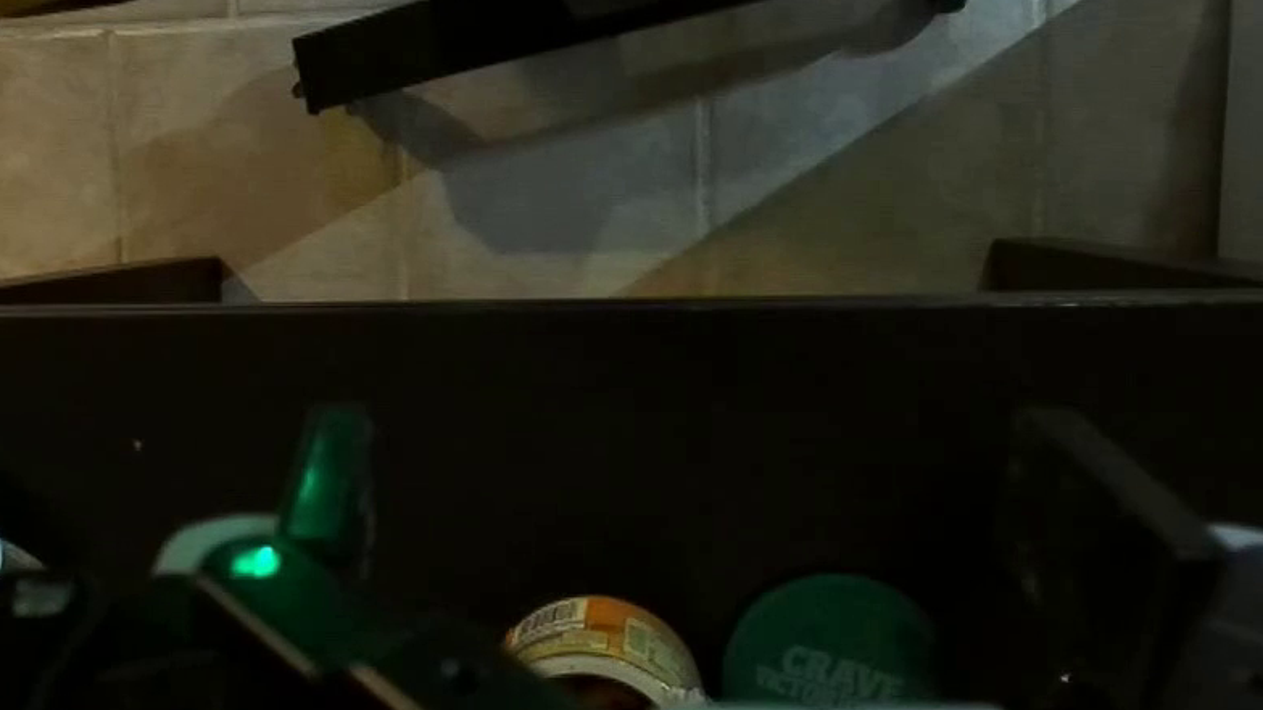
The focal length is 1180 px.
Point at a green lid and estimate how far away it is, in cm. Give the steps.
Position in the image: (830, 649)
Opposite edges: (728, 641), (933, 641)
Size in the image = 933 - 728 = 205 px
Physical size ≈ 7.3 cm
Depth = focal length × physical size / size in the image = 1180 × 7.3 / 205 = 42.0 cm
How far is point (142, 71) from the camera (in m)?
1.245
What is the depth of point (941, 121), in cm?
110.9
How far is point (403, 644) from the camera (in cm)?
9.6
